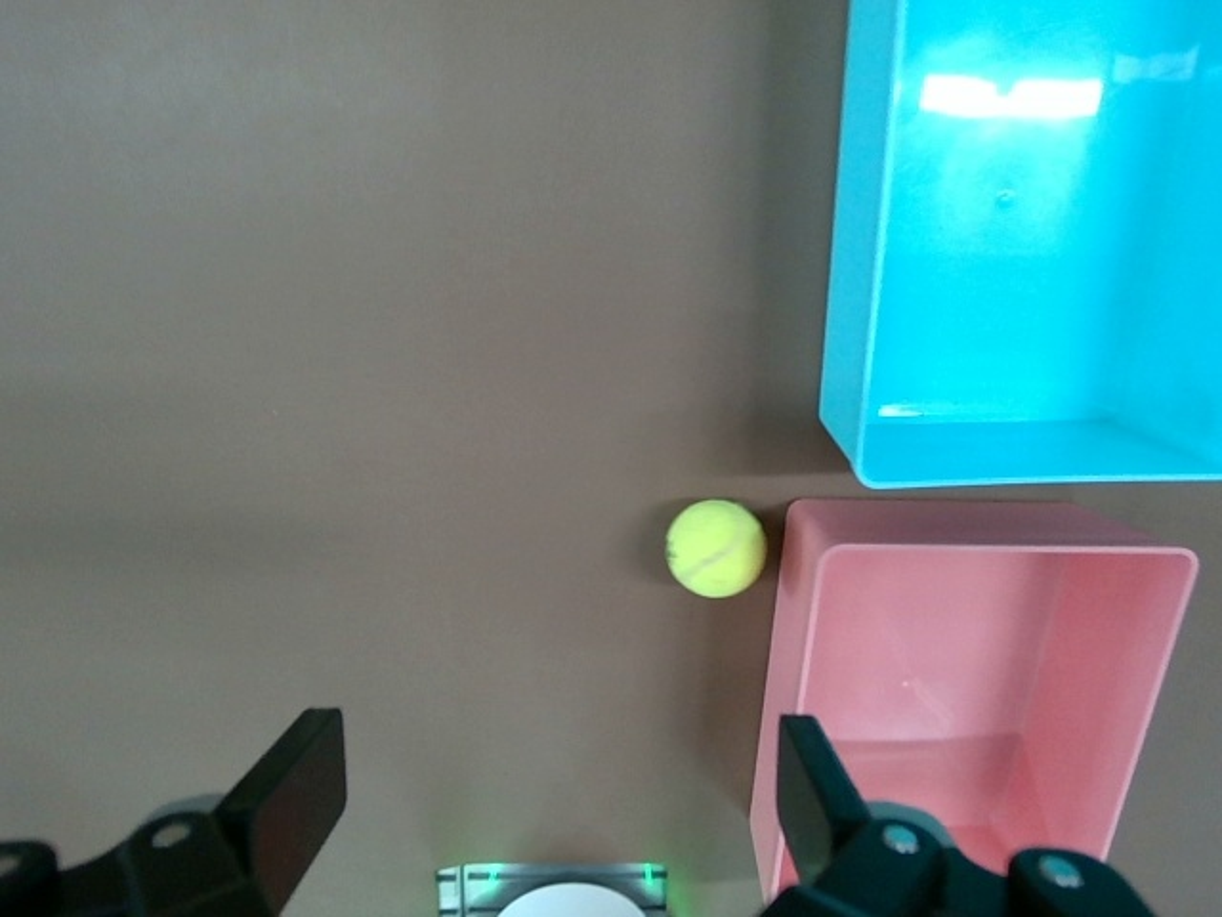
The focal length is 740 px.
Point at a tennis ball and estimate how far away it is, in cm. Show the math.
Location: (715, 539)
Edge pixels: (667, 548), (766, 548)
Size in the image = 766 − 667 = 99 px
True size ≈ 6.8 cm
Depth = focal length × true size / size in the image = 740 × 6.8 / 99 = 50.8 cm
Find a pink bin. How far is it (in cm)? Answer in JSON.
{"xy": [974, 648], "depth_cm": 57.3}
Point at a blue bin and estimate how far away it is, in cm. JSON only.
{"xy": [1024, 295], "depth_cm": 49.0}
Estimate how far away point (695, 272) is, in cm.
47.4
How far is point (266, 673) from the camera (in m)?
0.548
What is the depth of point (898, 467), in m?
0.440
